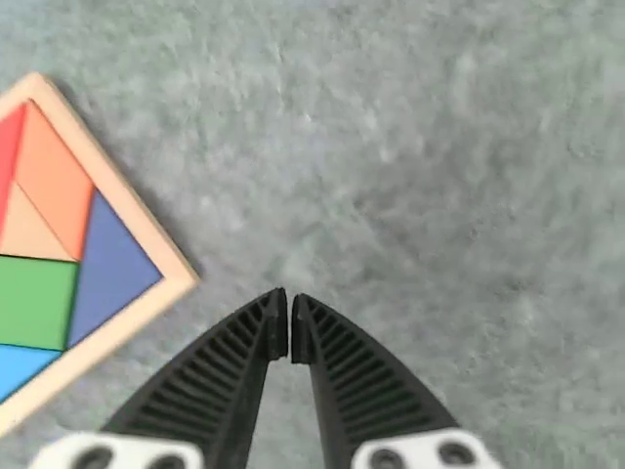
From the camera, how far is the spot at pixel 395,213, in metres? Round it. 0.19 metres.
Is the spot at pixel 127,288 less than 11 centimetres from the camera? No.
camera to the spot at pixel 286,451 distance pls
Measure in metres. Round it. 0.18 metres.
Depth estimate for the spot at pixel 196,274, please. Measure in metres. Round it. 0.19 metres.
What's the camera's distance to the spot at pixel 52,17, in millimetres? 206 millimetres.
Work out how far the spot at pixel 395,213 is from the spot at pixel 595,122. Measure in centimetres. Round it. 9 centimetres.
